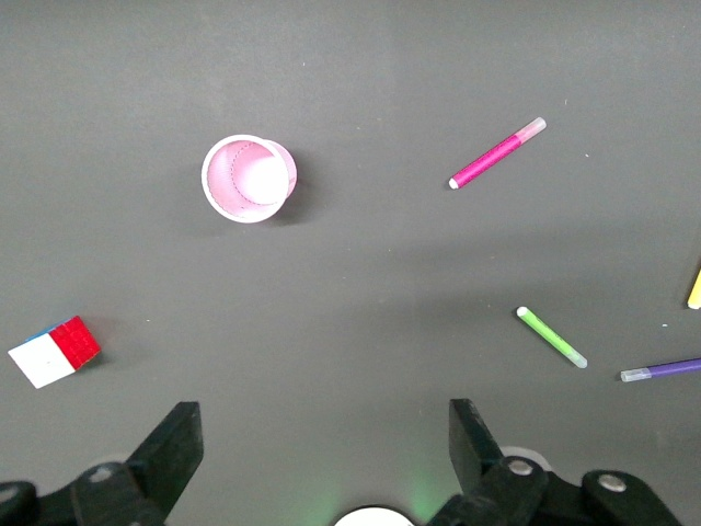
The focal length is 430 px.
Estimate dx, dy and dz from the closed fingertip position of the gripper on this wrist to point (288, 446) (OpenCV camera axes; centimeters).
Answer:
(-8.9, 20.9, 47.8)

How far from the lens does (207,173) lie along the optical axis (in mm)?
437

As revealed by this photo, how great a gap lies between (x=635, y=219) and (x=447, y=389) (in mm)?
343

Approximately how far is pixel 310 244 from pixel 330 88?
0.194 metres

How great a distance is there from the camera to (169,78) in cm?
50.0

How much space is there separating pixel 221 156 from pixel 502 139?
33.6 cm

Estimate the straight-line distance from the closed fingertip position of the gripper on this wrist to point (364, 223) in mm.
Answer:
405

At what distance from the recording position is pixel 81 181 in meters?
0.530

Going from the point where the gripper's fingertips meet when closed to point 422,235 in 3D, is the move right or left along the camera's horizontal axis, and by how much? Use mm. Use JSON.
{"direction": "right", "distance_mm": 100}

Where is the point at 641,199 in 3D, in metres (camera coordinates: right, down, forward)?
(0.375, -0.088, 0.548)

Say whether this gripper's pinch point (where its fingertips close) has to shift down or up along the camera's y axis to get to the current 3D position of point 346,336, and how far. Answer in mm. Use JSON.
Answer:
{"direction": "down", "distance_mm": 34}

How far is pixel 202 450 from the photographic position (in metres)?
0.155

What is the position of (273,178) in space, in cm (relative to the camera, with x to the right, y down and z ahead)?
(-10.0, -11.2, 52.8)

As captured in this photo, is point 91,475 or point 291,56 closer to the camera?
point 91,475

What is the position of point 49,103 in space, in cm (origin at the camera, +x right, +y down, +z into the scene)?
(-36.5, -19.7, 50.5)

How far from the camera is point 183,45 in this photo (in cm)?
49.0

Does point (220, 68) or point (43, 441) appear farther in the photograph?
point (43, 441)

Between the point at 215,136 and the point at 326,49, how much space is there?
0.169 m

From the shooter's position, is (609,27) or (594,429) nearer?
(609,27)

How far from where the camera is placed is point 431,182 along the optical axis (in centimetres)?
53.8

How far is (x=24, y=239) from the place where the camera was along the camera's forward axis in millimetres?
549

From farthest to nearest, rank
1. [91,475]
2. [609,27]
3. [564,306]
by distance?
[564,306]
[609,27]
[91,475]

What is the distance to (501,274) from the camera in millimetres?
572

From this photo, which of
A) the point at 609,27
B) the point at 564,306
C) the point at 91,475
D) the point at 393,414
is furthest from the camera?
the point at 393,414

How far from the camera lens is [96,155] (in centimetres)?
52.2

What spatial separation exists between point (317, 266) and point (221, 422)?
0.283m

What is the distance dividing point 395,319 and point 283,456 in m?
0.281
